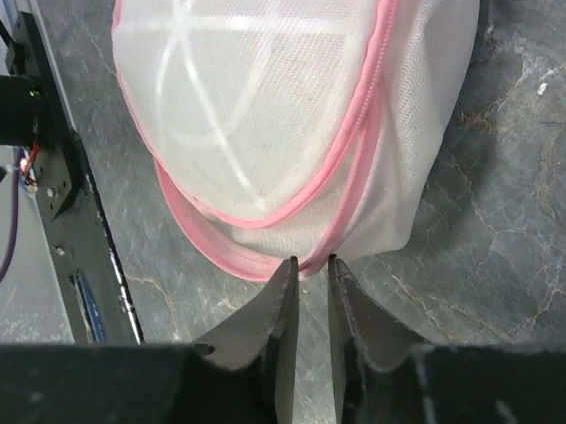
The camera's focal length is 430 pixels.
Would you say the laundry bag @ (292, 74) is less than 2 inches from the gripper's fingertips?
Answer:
No.
